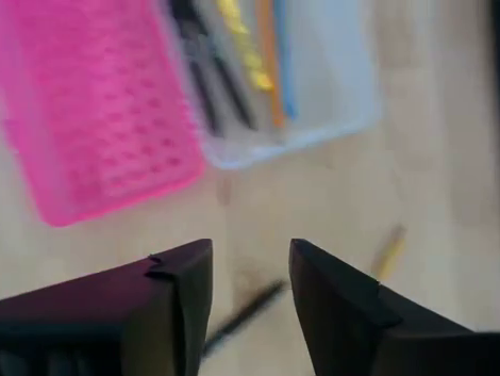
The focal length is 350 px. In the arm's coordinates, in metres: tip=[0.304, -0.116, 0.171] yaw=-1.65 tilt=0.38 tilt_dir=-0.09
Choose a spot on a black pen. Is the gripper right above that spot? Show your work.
Black pen: at (240, 313)
Where the gripper would land: (221, 225)
Error right in the image ~ 0.016 m
Error up in the image ~ -0.073 m
Image right, in the arm's axes = (cos(yaw), sin(yaw)) = (cos(-1.65), sin(-1.65)) = (-0.079, -0.997)
Image up, in the arm's axes = (-sin(yaw), cos(yaw)) = (0.997, -0.079)
Move = error right * image right + error up * image up = 0.016 * (-0.079, -0.997) + (-0.073) * (0.997, -0.079) = (-0.074, -0.010) m
Goal = tip + move = (0.304, -0.116) + (-0.074, -0.010) = (0.230, -0.126) m
Length of the move = sqrt((-0.074)**2 + (-0.010)**2) = 0.075 m
Lined up (within 0.02 m)? 0.075 >= 0.02, so no
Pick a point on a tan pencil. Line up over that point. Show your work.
Tan pencil: at (387, 252)
Where the gripper would land: (221, 225)
Error right in the image ~ 0.137 m
Error up in the image ~ -0.022 m
Image right, in the arm's axes = (cos(yaw), sin(yaw)) = (cos(-1.65), sin(-1.65)) = (-0.079, -0.997)
Image up, in the arm's axes = (-sin(yaw), cos(yaw)) = (0.997, -0.079)
Move = error right * image right + error up * image up = 0.137 * (-0.079, -0.997) + (-0.022) * (0.997, -0.079) = (-0.033, -0.135) m
Goal = tip + move = (0.304, -0.116) + (-0.033, -0.135) = (0.271, -0.251) m
Length of the move = sqrt((-0.033)**2 + (-0.135)**2) = 0.139 m
Lined up already (within 0.02 m)? 0.139 >= 0.02, so no
